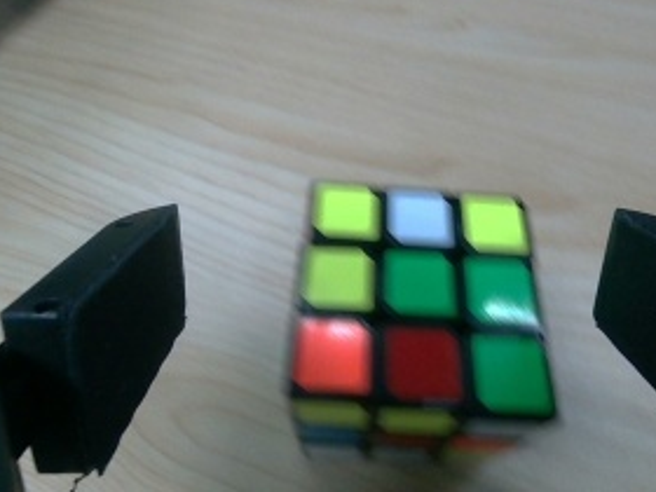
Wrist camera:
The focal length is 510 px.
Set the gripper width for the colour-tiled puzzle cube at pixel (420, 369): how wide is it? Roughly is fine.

The colour-tiled puzzle cube at pixel (420, 369) is roughly 54mm across.

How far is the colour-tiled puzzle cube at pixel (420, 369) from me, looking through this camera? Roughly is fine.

The photo places the colour-tiled puzzle cube at pixel (420, 369) at a depth of 107mm.

